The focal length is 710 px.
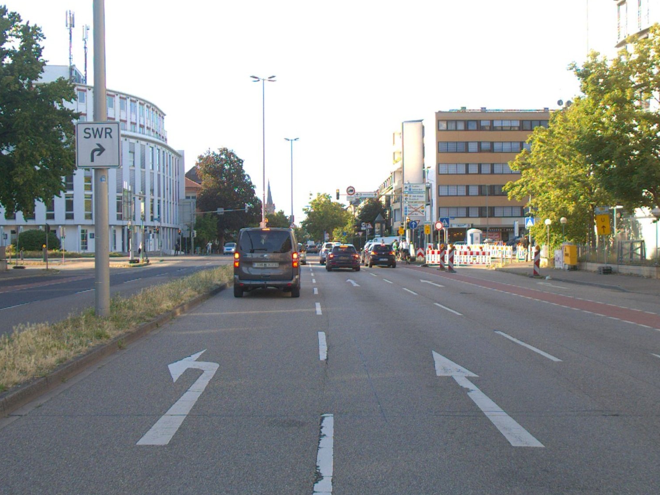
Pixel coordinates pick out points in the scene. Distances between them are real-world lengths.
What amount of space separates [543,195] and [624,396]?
39.7 metres

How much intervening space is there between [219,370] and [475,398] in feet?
10.5

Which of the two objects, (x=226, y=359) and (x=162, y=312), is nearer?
(x=226, y=359)

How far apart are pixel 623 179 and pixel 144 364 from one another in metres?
25.6

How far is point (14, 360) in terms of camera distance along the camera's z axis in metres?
7.66

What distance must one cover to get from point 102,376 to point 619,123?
2620 cm

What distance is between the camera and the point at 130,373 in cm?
846

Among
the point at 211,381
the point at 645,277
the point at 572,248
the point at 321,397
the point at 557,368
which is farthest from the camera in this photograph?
the point at 572,248

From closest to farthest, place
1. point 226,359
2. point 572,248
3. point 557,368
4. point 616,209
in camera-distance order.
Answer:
point 557,368
point 226,359
point 572,248
point 616,209

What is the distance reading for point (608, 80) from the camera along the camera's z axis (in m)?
29.4

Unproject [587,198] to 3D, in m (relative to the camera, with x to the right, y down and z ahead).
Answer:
(14.52, -2.63, 40.32)

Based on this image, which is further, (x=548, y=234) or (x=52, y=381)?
(x=548, y=234)

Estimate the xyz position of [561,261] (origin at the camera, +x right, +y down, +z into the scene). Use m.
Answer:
(12.57, 0.73, 38.80)

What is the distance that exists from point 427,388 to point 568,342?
4309mm

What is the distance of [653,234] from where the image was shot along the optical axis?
40.3 metres

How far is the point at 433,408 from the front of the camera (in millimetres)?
6755

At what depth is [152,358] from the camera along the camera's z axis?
962 cm

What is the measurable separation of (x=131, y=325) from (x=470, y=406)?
261 inches

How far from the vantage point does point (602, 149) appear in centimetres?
3058

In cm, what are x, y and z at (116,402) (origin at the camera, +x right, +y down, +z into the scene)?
(-209, 144, 694)

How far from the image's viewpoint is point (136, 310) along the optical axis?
13951 millimetres

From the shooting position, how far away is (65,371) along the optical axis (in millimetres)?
7872

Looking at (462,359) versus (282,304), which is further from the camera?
(282,304)
